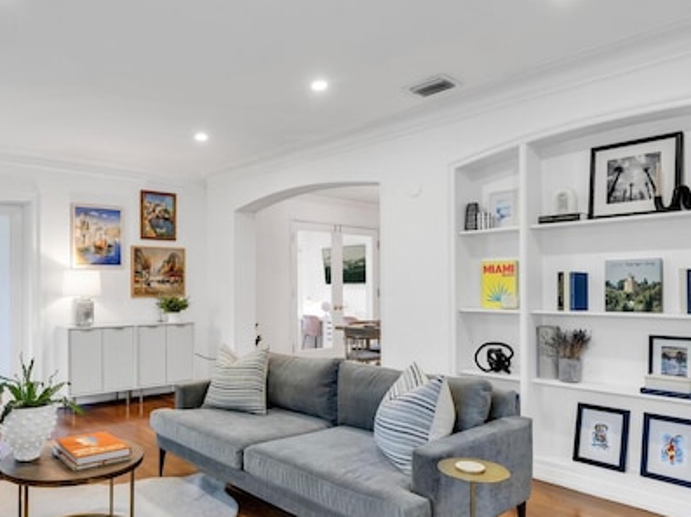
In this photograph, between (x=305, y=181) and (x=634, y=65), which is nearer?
(x=634, y=65)

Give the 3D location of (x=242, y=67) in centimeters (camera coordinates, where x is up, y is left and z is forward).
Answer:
(119, 66, 354)

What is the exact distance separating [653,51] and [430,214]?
5.53 feet

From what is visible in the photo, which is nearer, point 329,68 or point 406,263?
point 329,68

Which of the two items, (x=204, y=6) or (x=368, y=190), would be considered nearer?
(x=204, y=6)

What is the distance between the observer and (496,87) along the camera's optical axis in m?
4.09

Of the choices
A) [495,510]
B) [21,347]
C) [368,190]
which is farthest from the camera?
[368,190]

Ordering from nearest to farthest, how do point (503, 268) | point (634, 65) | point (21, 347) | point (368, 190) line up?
point (634, 65) → point (503, 268) → point (21, 347) → point (368, 190)

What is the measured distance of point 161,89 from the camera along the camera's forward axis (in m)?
3.82

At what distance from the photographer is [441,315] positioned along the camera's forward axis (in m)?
4.40

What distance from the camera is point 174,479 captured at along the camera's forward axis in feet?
11.5

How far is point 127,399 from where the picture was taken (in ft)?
17.9

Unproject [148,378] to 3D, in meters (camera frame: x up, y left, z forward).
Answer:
(-1.29, 2.12, 5.75)

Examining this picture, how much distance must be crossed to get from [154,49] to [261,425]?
2283 mm

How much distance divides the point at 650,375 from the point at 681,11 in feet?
6.52

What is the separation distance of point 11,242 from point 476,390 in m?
4.78

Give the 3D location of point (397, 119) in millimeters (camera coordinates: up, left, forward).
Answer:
(1101, -390, 4676)

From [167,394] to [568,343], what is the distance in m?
4.40

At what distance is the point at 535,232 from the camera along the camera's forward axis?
4055 mm

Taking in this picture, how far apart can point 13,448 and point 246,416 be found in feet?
4.64

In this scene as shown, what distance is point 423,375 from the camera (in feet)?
9.60

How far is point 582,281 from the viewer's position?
12.7ft

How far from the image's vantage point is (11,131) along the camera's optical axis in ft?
15.0
